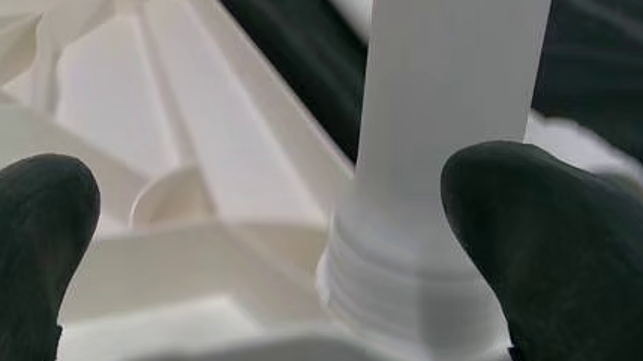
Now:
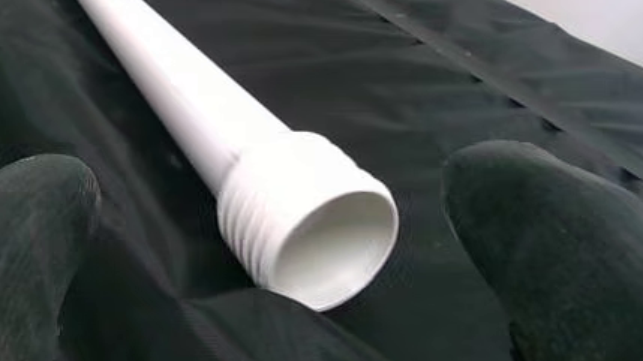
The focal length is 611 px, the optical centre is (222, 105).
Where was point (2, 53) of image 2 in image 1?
[311, 60]
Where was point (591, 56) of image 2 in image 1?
out of view
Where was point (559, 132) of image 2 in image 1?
out of view
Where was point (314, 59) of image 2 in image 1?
[584, 84]
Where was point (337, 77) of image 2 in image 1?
[609, 100]
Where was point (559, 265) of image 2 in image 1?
on the gripper
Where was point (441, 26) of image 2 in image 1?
out of view
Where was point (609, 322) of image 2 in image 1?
on the gripper
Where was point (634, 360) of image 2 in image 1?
on the gripper
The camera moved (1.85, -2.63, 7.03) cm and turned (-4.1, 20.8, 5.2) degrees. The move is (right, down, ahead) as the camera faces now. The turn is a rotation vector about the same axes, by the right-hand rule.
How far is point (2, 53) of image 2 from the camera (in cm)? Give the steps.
Same point in image 1: (311, 60)
Lens distortion: small
Without the rotation = (311, 60) rotated by (4.1, -20.8, -5.2) degrees = (80, 17)
Disparity in x = 80 − 2 = 78 px
Pixels from centre = 80 − 222 = -142 px
Depth = (focal length × move right − pixels from centre × move ahead) ÷ disparity = (611 × 1.85 − (-142) × 7.03) ÷ 78 = (1130.35 − (-998.26)) ÷ 78 = 2128.61 ÷ 78 = 27.3 cm
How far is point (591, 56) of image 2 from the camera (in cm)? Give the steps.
Same point in image 1: out of view, so can't triangulate
Depth by eye ≈ 34.3 cm
